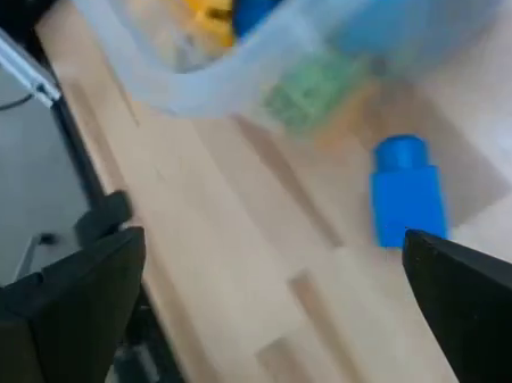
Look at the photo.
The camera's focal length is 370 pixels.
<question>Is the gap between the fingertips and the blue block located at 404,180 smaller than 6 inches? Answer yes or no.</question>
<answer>yes</answer>
